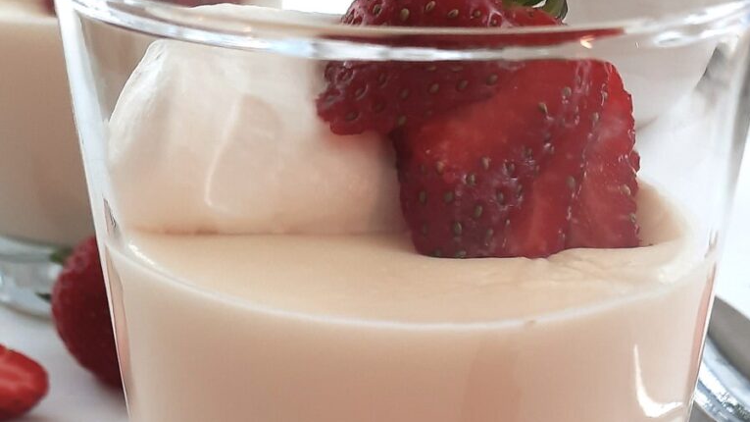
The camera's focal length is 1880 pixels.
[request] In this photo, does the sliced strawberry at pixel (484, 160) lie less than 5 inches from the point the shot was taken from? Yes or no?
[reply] no
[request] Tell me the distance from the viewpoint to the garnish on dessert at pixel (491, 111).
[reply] 8.4 inches
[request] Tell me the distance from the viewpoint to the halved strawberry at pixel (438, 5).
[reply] 8.9 inches
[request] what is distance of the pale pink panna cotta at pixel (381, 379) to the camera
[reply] 8.3 inches
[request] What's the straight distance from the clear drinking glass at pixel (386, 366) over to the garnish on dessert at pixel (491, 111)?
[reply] 1.2 inches
